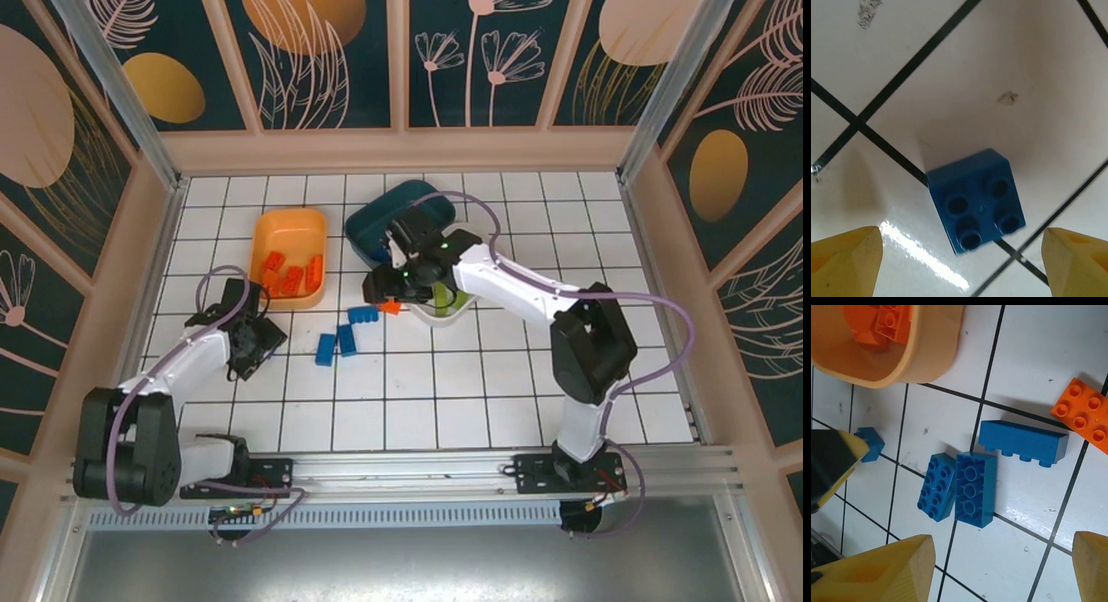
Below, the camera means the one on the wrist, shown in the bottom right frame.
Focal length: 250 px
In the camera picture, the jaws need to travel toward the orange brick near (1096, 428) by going up.
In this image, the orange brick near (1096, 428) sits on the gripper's right.
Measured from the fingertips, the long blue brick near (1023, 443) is 98 mm away.
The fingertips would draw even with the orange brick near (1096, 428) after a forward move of 96 mm.
